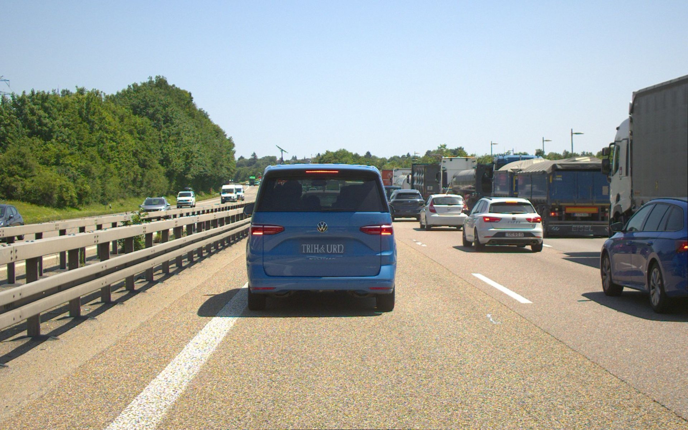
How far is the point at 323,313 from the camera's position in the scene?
15859 mm

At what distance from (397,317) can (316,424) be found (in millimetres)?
7130

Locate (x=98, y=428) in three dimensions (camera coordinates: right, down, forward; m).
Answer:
(-1.60, 1.43, 8.11)

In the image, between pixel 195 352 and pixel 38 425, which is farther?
pixel 195 352

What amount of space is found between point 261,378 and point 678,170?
18.1 m

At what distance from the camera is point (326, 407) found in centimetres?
887

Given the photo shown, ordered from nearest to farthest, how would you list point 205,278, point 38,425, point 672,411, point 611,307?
point 38,425
point 672,411
point 611,307
point 205,278

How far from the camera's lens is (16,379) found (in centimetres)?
1025

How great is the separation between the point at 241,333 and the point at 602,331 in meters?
4.05

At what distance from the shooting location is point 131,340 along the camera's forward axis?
12827 millimetres

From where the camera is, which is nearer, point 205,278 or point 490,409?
point 490,409

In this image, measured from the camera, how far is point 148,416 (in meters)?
8.51

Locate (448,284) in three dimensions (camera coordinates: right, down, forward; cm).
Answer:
(180, 124, 2074)

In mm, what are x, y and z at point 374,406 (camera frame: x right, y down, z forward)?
(239, 1412, 8899)

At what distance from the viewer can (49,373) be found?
10563 mm

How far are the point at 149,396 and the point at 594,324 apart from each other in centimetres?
689

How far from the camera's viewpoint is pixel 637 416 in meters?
8.56

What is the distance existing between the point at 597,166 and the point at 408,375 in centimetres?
3288

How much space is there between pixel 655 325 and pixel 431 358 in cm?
416

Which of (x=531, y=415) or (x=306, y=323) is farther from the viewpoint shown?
(x=306, y=323)

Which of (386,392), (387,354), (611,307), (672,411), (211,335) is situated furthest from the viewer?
(611,307)

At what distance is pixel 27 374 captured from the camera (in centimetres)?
1050

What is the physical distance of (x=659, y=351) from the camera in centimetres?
1200
